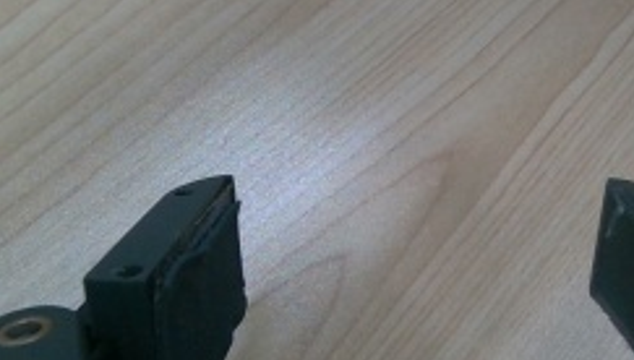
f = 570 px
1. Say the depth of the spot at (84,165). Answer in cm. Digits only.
14.0
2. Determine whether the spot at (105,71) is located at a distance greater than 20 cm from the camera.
Nope
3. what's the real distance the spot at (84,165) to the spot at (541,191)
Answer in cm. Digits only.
11.3
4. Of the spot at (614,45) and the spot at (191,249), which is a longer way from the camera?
spot at (614,45)
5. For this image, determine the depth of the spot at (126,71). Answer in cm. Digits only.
15.1
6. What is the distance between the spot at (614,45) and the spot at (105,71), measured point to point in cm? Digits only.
14.3
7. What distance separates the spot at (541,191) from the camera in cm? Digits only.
14.4
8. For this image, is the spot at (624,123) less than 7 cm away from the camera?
Nope
